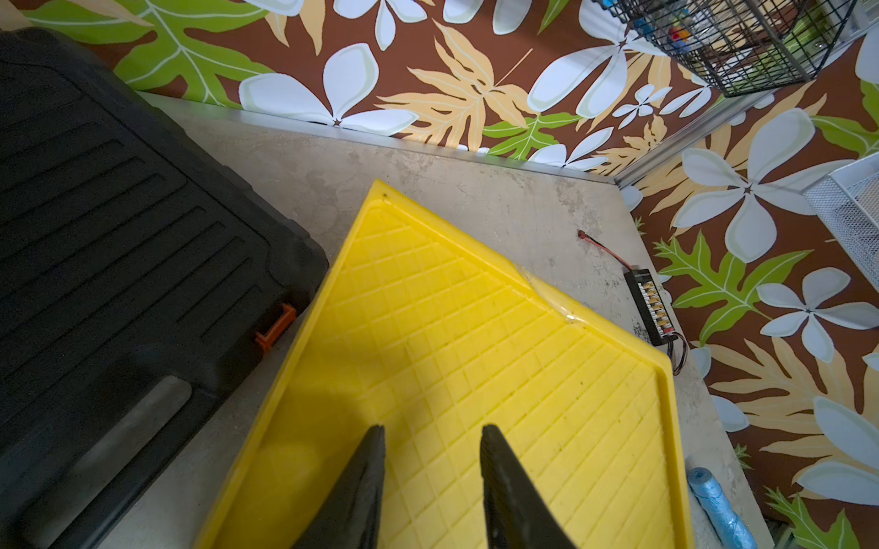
The black tool case located at (154, 264): nearer than 300 mm to the end effector's fingertips? Answer: Yes
